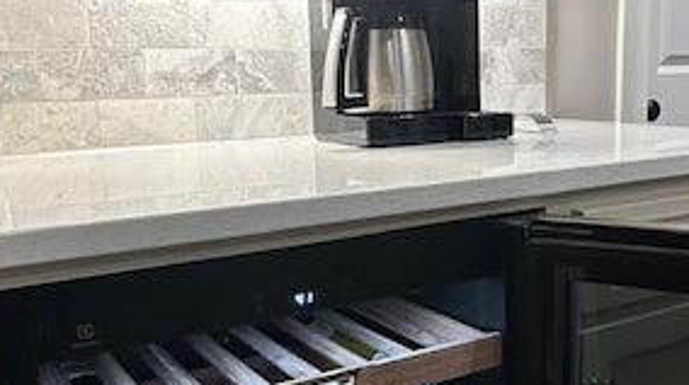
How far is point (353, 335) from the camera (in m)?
1.054
